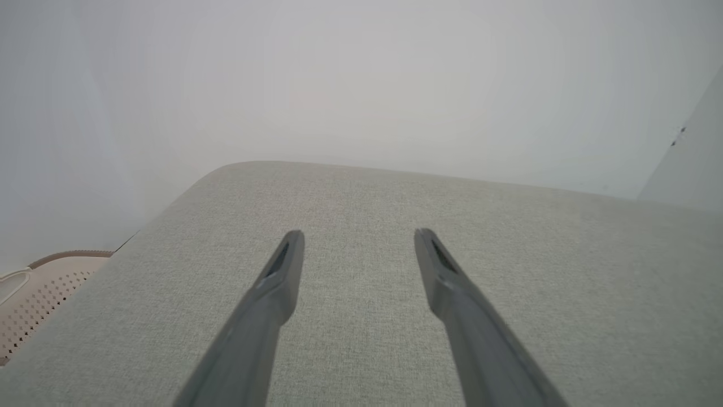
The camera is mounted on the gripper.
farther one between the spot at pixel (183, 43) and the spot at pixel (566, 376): The spot at pixel (183, 43).
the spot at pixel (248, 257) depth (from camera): 10.8 inches.
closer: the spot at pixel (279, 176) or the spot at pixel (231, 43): The spot at pixel (279, 176).
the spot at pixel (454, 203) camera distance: 13.8 inches.
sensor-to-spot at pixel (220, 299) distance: 9.2 inches.
